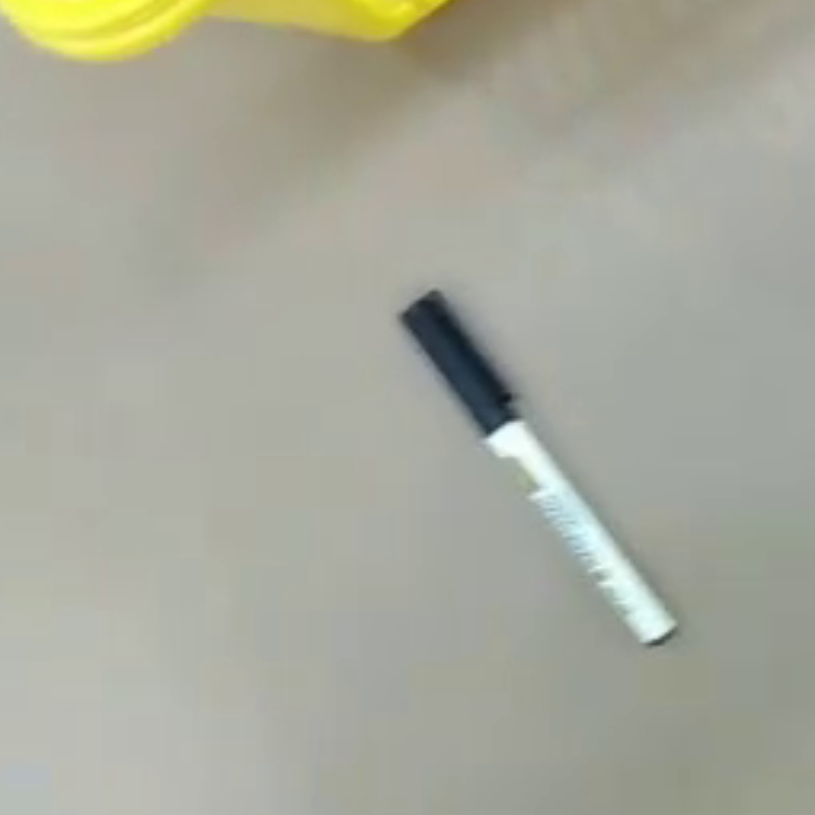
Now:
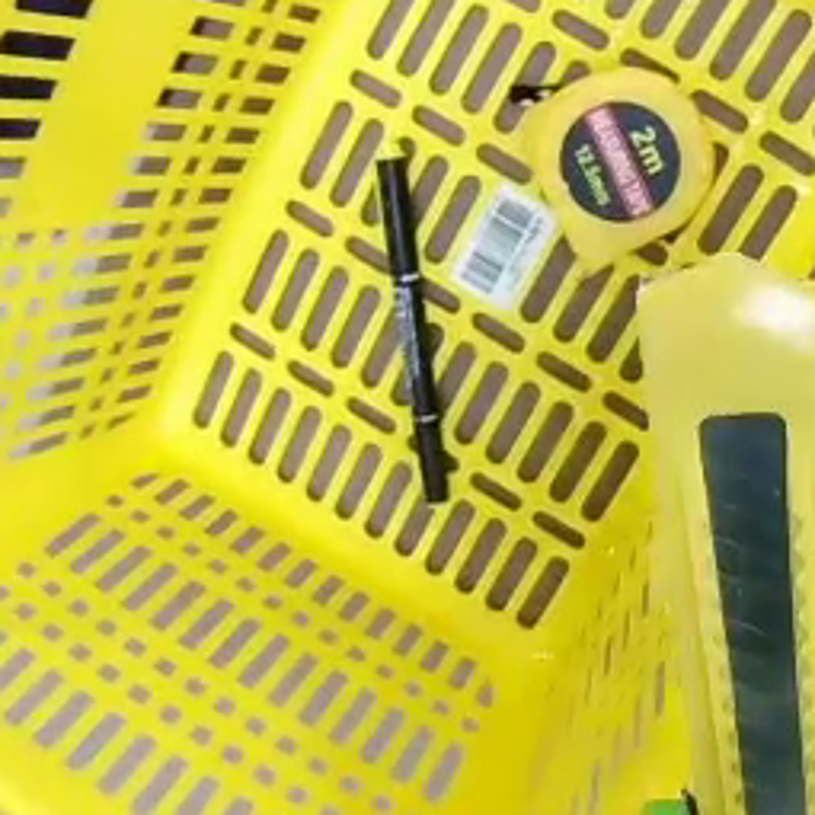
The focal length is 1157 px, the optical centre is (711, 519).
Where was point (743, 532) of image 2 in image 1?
moved
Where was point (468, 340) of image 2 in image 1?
out of view
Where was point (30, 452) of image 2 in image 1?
out of view
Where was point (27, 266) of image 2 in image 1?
out of view
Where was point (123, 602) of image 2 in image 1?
out of view
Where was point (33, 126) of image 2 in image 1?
out of view
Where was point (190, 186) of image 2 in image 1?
out of view
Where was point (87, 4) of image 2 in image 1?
out of view
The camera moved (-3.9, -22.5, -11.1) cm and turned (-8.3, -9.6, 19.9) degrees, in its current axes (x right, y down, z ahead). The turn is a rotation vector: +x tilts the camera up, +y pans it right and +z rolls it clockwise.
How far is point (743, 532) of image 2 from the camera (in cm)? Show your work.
Match in image 1: it moved, so can't triangulate
Depth: about 11.8 cm
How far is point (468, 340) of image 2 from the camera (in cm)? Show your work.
Match in image 1: out of view, so can't triangulate
Depth: about 41.1 cm
